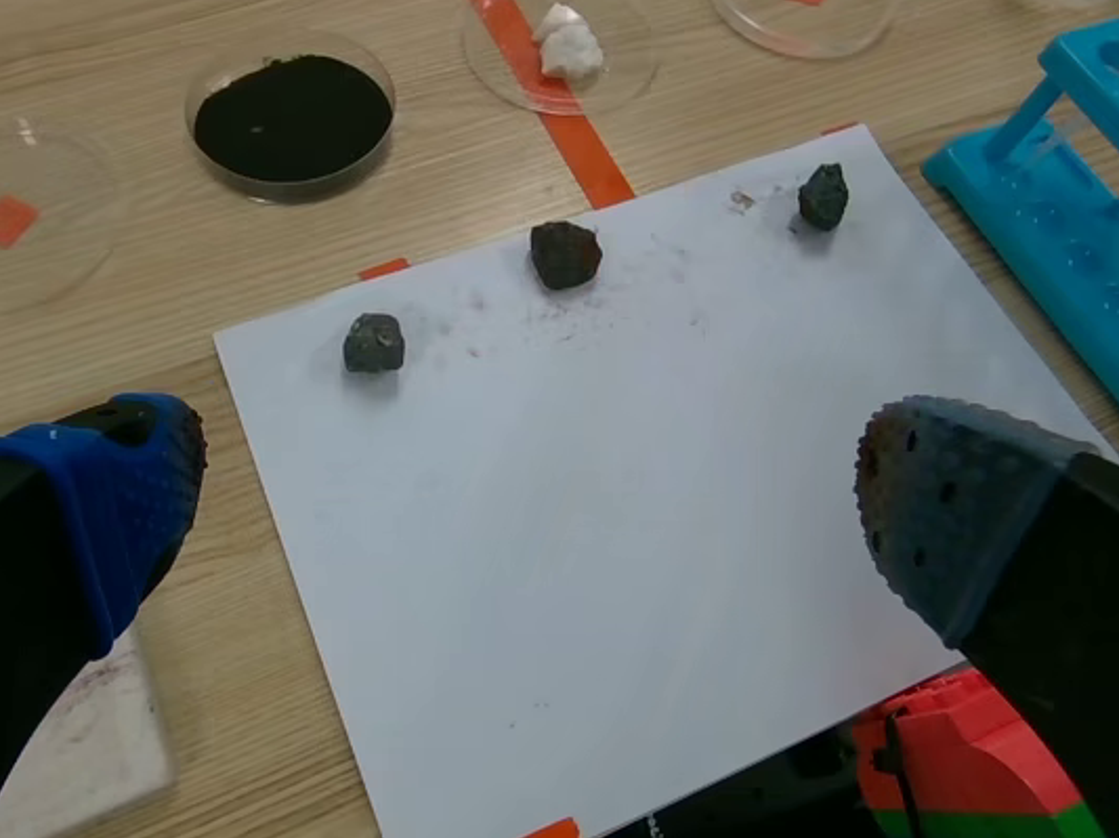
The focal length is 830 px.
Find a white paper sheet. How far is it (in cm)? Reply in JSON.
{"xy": [590, 587], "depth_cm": 27.8}
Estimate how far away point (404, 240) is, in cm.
33.5
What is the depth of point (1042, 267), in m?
0.321
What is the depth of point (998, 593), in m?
0.084
